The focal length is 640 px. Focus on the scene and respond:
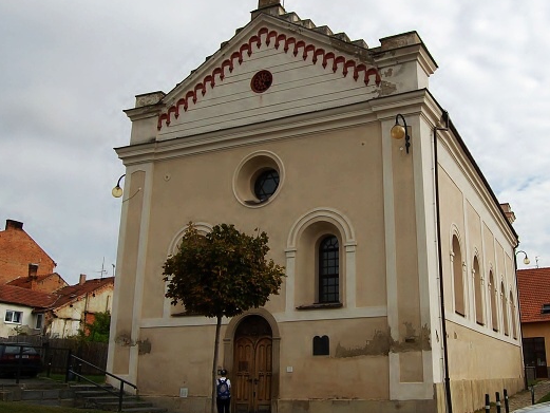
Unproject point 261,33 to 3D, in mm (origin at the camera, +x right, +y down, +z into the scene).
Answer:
(-460, -5818, 21285)

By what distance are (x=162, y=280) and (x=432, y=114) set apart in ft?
32.8

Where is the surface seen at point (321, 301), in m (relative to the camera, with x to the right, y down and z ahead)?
(1.35, 2.76, 18.58)

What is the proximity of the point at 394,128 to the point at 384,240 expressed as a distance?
305cm

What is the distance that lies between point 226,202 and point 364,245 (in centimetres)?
505

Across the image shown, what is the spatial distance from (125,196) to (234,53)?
20.7 feet

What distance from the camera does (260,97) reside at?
816 inches

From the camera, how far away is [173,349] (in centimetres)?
1994

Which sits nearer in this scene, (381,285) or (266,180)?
(381,285)

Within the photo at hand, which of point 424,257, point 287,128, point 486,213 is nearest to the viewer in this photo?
point 424,257

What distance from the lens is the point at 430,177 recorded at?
17917 millimetres

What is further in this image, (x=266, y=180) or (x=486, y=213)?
(x=486, y=213)

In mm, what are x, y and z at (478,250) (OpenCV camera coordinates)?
(7960, 1732, 24679)

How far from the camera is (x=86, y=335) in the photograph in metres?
47.0

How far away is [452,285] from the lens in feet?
62.0

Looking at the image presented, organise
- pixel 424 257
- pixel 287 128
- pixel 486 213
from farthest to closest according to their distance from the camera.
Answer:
1. pixel 486 213
2. pixel 287 128
3. pixel 424 257

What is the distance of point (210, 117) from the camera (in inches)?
851

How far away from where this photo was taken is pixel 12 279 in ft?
185

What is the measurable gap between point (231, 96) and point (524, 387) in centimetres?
2209

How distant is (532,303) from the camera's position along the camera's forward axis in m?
45.1

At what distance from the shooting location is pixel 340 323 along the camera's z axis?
17.4m

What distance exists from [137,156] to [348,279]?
9.33 m

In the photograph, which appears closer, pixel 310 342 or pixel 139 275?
pixel 310 342
